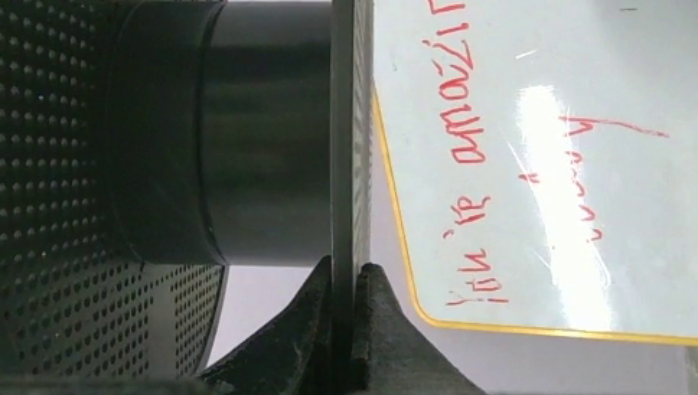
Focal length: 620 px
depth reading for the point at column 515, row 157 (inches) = 19
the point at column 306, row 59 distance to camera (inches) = 6
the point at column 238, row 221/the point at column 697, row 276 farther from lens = point at column 697, row 276
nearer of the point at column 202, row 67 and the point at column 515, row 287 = point at column 202, row 67
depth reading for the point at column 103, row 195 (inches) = 6
